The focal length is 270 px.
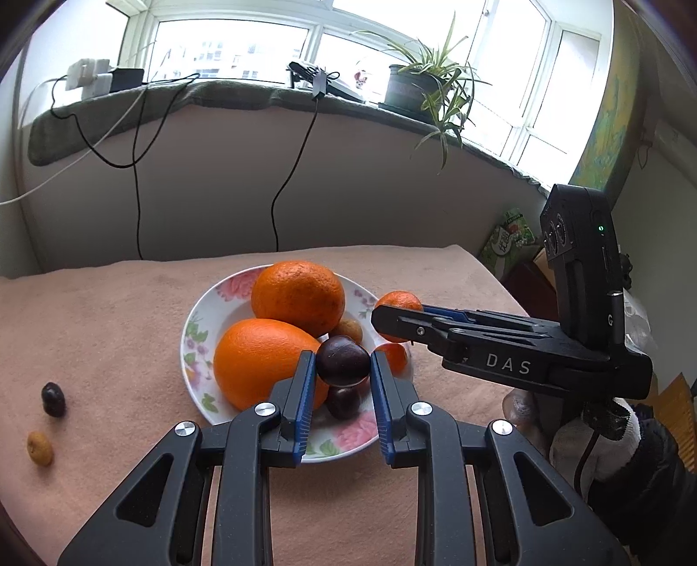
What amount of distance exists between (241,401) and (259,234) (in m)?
0.354

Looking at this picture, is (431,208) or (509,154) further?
(509,154)

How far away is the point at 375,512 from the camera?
0.132 metres

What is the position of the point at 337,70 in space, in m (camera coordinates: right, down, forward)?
(-0.024, -0.969, 0.891)

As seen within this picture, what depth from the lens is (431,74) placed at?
367 mm

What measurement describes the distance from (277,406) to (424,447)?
0.048 m

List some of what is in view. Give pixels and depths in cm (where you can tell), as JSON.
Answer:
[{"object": "flowered white plate", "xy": [194, 335], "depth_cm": 17.5}, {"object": "tangerine", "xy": [399, 302], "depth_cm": 17.7}, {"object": "small tan fruit", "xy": [40, 447]}, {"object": "small brown fruit", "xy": [350, 329]}, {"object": "dark round fruit", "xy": [342, 361], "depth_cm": 11.4}]

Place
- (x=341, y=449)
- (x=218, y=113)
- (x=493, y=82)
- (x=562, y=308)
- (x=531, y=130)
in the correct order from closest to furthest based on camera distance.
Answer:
(x=562, y=308) → (x=341, y=449) → (x=218, y=113) → (x=493, y=82) → (x=531, y=130)

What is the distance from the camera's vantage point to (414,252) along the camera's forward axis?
0.411m

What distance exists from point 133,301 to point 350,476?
24.8 cm

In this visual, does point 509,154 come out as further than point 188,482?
Yes

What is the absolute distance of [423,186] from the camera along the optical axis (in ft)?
1.737

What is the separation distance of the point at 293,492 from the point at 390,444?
11.7 cm

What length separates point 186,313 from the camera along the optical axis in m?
0.217

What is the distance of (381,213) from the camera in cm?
53.2

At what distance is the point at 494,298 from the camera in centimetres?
37.3

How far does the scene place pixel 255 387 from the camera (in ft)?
0.446

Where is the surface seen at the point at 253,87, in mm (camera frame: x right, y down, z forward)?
(-127, -285, 283)
